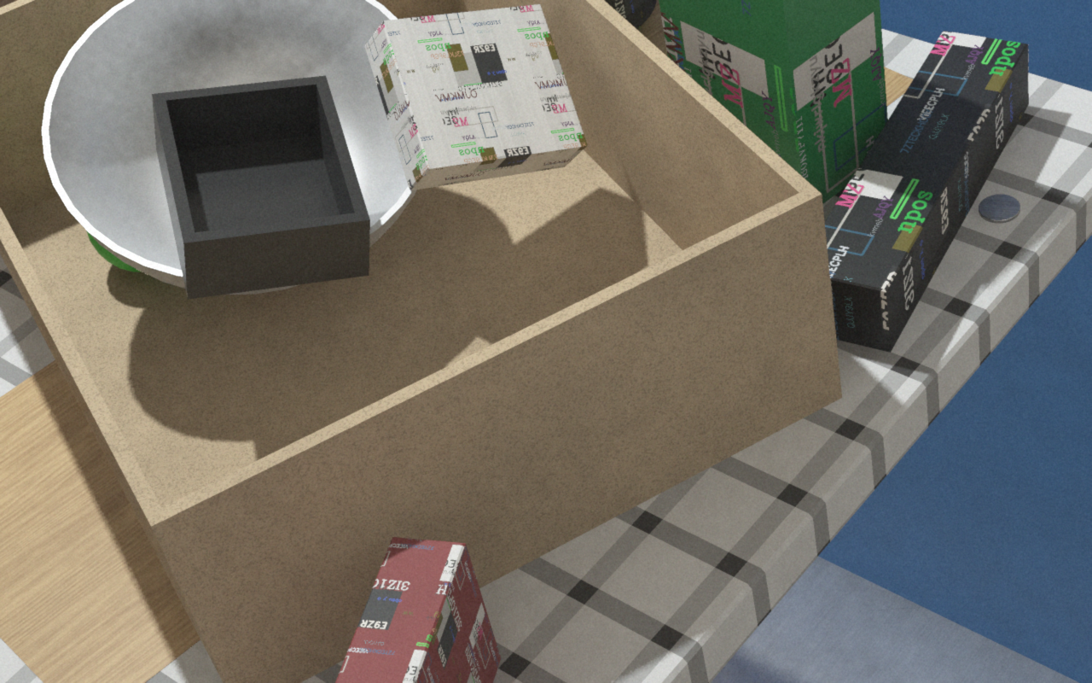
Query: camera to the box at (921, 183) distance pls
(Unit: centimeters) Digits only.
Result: 93.0
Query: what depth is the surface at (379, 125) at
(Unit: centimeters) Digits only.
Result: 101.1
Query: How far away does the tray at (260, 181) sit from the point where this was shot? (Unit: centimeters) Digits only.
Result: 94.0
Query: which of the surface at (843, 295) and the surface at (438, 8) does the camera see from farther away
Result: surface at (438, 8)
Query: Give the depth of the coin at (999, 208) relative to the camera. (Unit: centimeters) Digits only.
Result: 96.3
